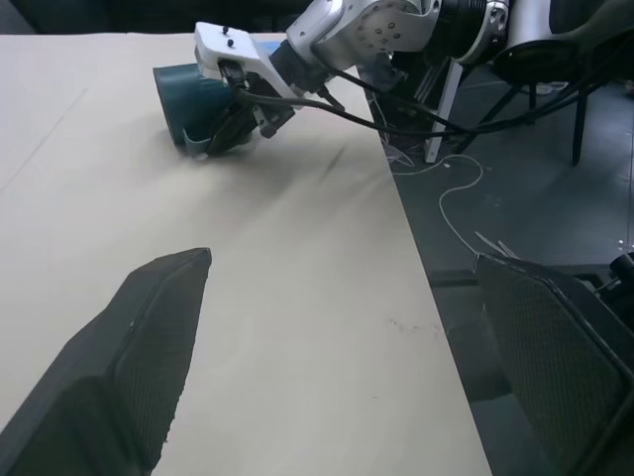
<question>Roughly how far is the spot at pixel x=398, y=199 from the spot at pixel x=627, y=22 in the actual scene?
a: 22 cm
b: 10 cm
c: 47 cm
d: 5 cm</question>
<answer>a</answer>
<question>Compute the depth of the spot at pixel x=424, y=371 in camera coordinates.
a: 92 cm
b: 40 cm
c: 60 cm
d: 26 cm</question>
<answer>d</answer>
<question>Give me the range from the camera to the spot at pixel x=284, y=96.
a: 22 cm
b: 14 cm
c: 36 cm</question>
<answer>c</answer>
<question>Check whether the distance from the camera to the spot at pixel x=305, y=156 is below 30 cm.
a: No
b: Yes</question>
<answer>a</answer>
